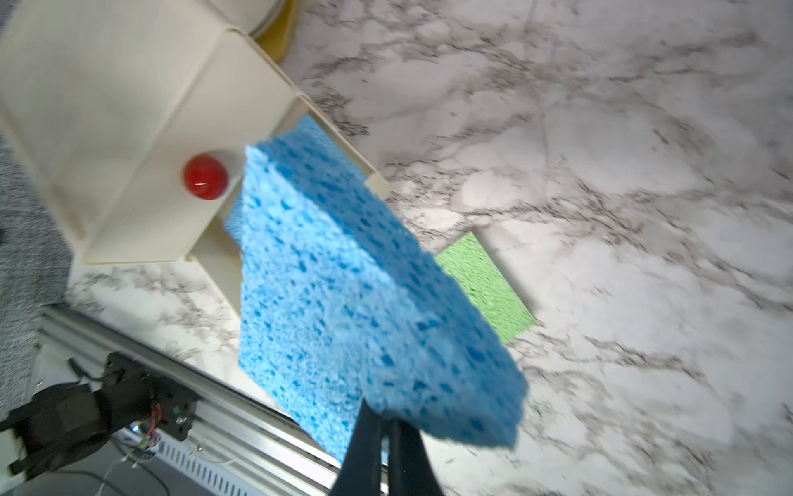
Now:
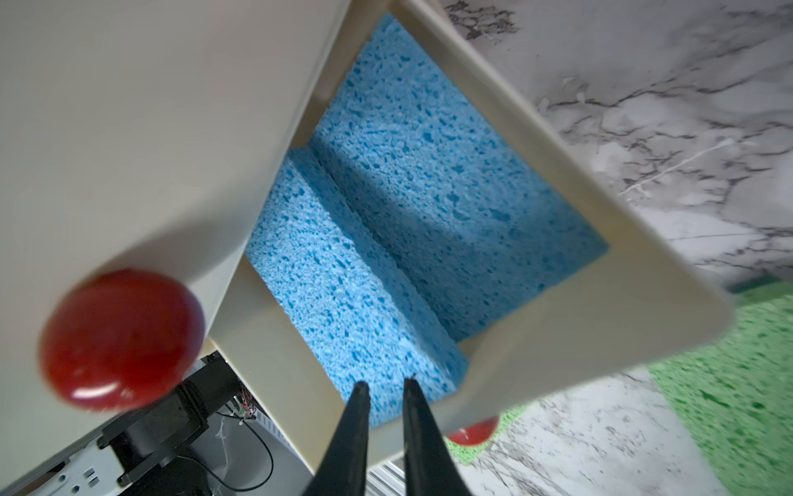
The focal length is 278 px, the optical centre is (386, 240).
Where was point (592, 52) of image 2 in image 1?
[395, 147]
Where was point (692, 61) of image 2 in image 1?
[427, 153]
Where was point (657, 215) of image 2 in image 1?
[427, 212]
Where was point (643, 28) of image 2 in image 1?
[411, 140]
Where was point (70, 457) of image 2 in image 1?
out of view
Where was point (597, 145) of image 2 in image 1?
[402, 183]
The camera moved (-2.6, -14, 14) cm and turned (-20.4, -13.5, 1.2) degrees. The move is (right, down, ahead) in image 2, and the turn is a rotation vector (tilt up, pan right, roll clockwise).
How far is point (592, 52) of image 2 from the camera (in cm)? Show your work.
Same point in image 1: (395, 147)
Lens distortion: small, but non-square pixels can throw off triangulation
Depth ≈ 15.3 cm
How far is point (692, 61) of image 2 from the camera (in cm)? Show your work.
Same point in image 1: (427, 153)
Lens distortion: small, but non-square pixels can throw off triangulation
Depth ≈ 13.7 cm
